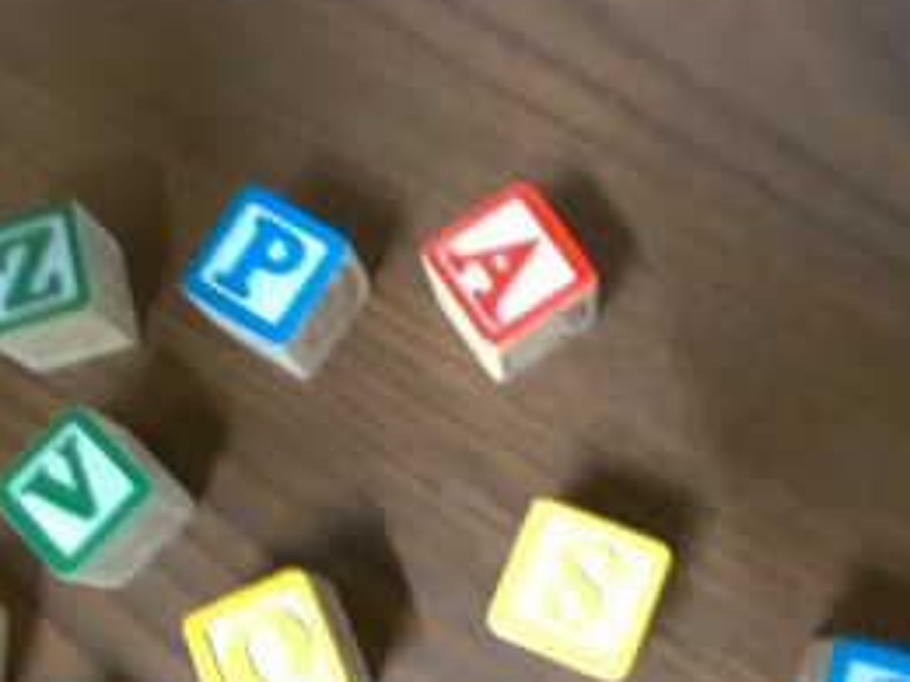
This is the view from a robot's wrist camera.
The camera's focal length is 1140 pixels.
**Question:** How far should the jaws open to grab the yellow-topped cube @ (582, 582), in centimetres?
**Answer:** 3.1 cm

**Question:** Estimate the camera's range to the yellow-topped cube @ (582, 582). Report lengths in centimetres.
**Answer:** 23.5 cm

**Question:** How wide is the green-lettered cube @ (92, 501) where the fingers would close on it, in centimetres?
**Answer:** 3.9 cm

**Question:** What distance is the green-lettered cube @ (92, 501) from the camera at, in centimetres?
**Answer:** 25.7 cm

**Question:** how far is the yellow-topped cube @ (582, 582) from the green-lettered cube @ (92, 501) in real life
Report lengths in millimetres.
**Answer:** 110 mm

